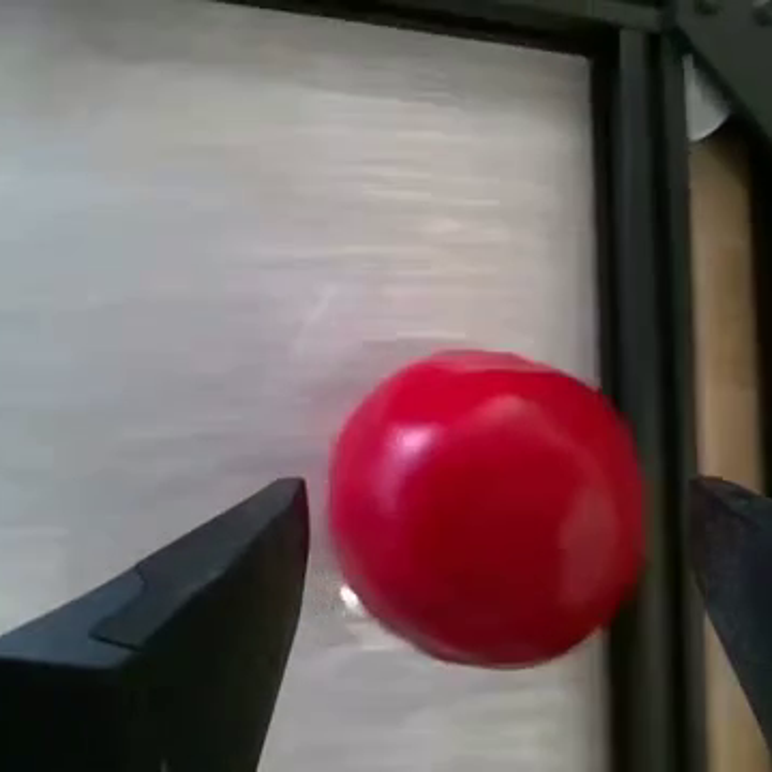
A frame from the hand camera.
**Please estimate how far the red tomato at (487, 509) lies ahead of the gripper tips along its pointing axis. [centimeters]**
Something like 1.8 cm.

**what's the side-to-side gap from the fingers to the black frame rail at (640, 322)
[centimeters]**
Approximately 4.4 cm right.

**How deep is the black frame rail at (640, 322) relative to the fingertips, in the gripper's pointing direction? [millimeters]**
Around 91 mm to go.

